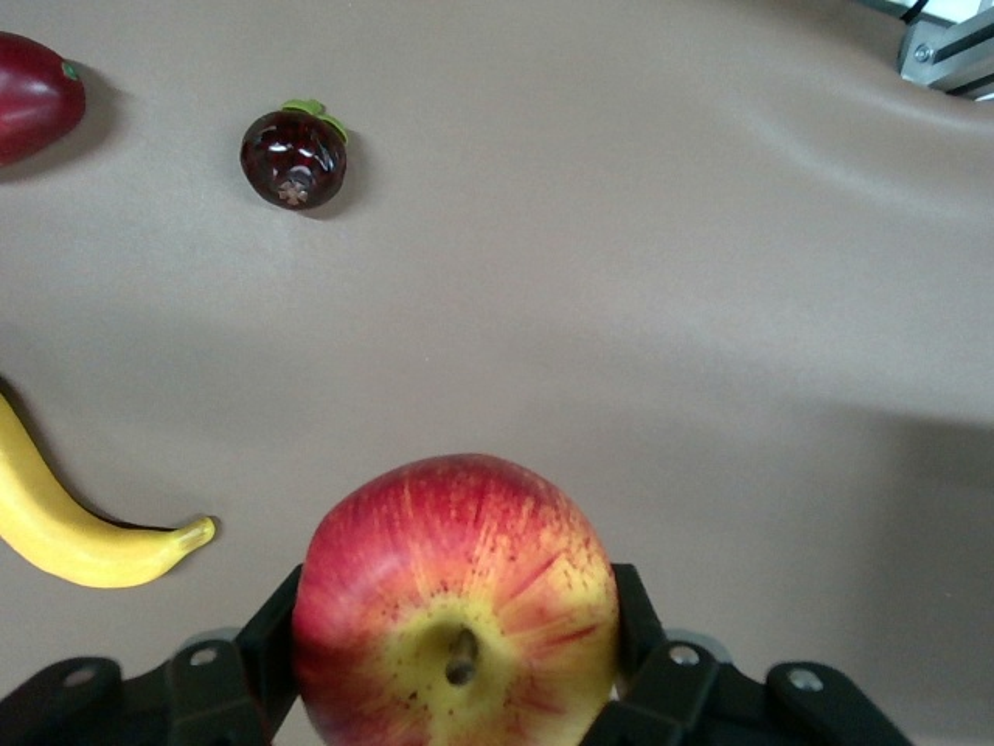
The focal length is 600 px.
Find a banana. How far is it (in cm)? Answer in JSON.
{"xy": [50, 529], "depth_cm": 38.9}
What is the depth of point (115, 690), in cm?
10.5
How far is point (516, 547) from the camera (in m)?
0.115
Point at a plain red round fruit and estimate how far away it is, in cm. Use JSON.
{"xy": [42, 97], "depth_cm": 34.3}
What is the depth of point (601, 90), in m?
0.408
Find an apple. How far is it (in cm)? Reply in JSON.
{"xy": [457, 606], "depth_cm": 11.4}
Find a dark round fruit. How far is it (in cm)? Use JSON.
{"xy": [291, 148], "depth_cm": 35.1}
